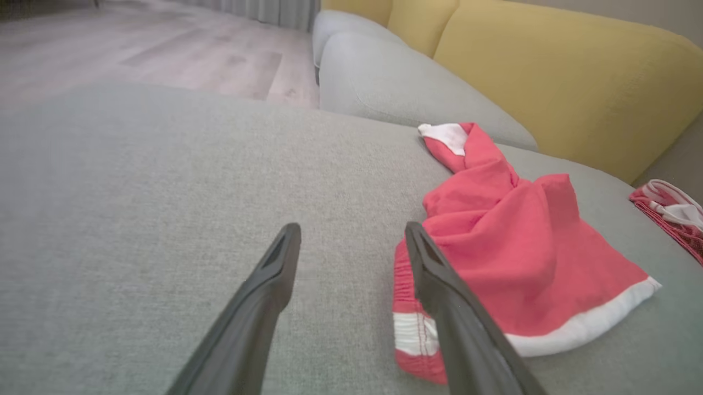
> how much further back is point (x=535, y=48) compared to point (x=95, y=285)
About 27.7 inches
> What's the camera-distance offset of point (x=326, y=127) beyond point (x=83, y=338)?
About 8.9 inches
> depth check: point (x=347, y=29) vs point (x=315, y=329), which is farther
Point (x=347, y=29)
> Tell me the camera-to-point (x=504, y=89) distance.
About 37.6 inches
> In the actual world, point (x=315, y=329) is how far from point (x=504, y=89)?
About 43.6 inches
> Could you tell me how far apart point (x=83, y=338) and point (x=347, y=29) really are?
About 68.1 inches
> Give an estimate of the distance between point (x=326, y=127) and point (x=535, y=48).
About 35.7 inches
